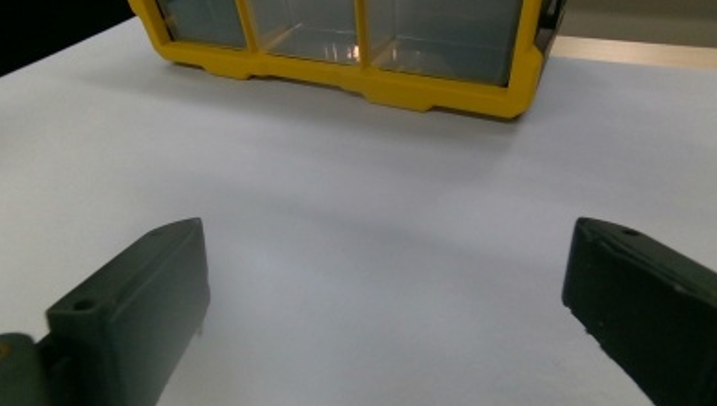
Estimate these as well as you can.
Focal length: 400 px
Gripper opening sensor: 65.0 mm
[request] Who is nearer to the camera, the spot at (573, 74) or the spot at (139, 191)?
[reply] Depth-wise, of the spot at (573, 74) and the spot at (139, 191), the nearer is the spot at (139, 191).
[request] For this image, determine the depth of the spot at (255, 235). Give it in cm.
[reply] The range from the camera to the spot at (255, 235) is 24.0 cm.
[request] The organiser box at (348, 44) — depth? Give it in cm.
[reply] The depth of the organiser box at (348, 44) is 33.3 cm.
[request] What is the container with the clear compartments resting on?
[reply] It is resting on a white surface.
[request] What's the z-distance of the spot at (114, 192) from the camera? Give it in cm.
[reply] The z-distance from the camera to the spot at (114, 192) is 28.2 cm.
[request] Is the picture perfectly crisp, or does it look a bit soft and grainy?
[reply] It looks a bit soft and grainy.
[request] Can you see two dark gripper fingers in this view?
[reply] Yes, there is a dark finger on each side.
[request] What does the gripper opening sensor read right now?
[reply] 65.0 mm
